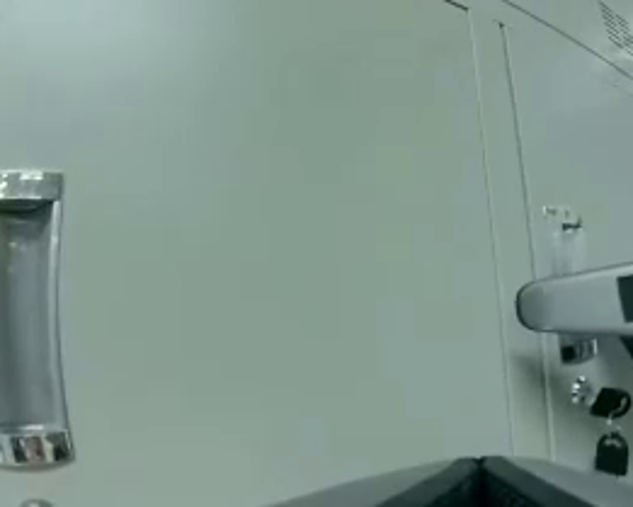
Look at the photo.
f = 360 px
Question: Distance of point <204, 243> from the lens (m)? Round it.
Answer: 0.15 m

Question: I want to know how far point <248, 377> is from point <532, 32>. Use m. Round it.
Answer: 0.31 m

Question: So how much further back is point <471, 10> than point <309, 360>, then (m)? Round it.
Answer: 0.06 m

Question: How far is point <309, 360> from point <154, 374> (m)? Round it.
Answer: 0.06 m

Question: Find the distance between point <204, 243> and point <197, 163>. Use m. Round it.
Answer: 0.03 m

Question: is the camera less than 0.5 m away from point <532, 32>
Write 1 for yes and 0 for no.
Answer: 1

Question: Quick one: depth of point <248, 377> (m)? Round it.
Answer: 0.15 m

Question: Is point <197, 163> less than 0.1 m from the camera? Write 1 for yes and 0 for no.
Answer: 0

